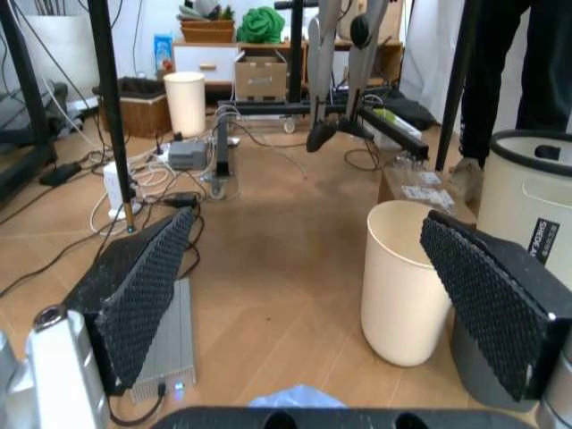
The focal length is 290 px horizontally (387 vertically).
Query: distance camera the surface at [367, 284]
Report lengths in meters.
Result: 0.715 meters
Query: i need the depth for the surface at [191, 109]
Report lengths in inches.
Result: 70.7 inches
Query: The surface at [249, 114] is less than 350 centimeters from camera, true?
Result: yep
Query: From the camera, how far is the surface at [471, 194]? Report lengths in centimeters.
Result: 123.7 centimeters
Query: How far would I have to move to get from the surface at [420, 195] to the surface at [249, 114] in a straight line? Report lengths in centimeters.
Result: 123.8 centimeters
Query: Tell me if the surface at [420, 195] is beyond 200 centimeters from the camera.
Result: nope
